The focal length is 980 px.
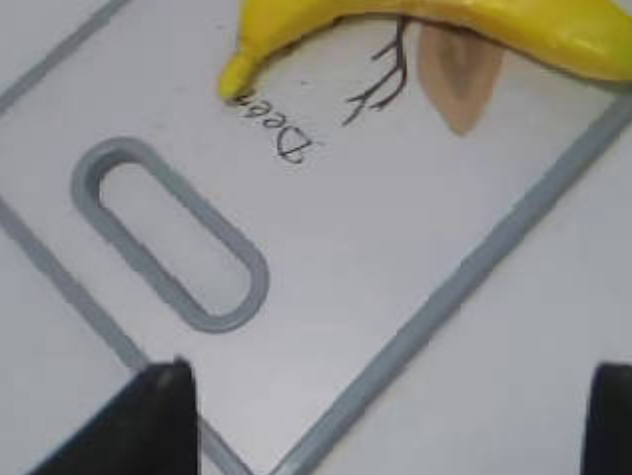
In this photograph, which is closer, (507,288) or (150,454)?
(150,454)

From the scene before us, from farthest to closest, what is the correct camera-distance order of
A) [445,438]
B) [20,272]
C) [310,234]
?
1. [20,272]
2. [310,234]
3. [445,438]

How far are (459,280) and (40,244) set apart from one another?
179 millimetres

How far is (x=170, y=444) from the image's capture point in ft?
0.348

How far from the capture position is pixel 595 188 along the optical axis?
0.385 m

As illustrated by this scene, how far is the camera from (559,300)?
37.2 cm

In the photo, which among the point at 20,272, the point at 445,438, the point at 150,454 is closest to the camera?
the point at 150,454

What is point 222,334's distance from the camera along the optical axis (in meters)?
0.391

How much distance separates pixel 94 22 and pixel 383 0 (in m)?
0.143

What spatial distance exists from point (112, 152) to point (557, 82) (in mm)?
194

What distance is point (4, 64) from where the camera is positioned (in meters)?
0.470

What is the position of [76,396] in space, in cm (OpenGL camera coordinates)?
(-9.4, -6.2, -40.0)

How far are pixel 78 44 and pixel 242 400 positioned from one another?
0.625 ft

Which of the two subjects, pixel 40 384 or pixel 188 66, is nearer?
pixel 40 384

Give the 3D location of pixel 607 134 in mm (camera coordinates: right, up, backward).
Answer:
(118, 42, -390)

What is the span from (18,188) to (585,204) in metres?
0.243

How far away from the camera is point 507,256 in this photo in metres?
0.383

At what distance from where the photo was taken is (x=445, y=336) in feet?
1.239

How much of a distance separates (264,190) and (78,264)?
8.3 centimetres

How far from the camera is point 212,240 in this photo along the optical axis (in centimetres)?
41.0

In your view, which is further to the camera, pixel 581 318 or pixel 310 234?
pixel 310 234

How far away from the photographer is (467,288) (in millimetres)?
378

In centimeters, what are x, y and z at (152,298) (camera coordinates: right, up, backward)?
(-6.6, -2.4, -40.4)
